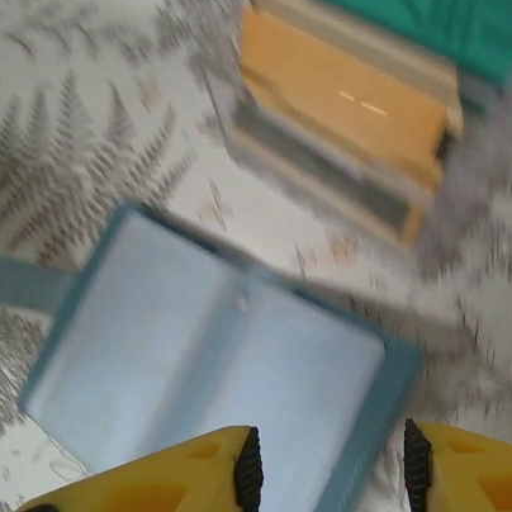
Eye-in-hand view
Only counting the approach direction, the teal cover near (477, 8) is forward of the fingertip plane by 3.6 in.
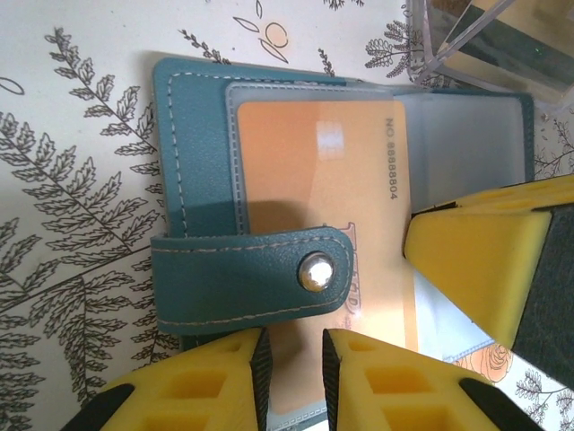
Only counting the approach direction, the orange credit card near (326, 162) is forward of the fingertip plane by 1.1 in.
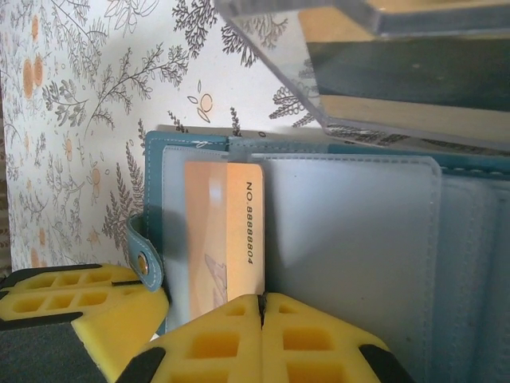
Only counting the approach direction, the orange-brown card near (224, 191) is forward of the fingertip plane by 0.9 in.
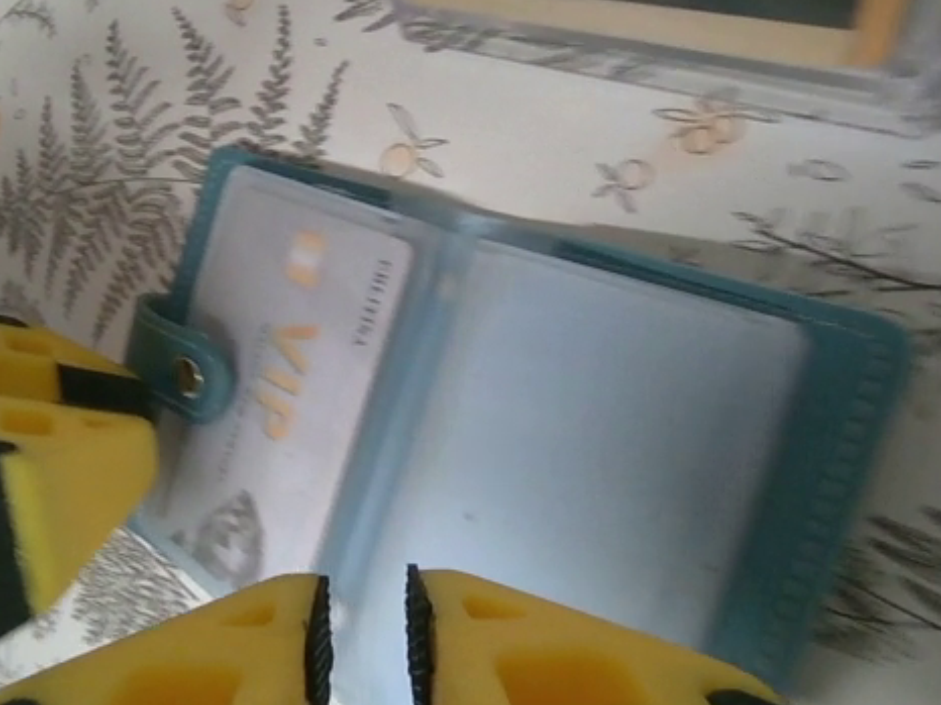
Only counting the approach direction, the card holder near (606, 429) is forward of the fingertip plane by 1.5 in.
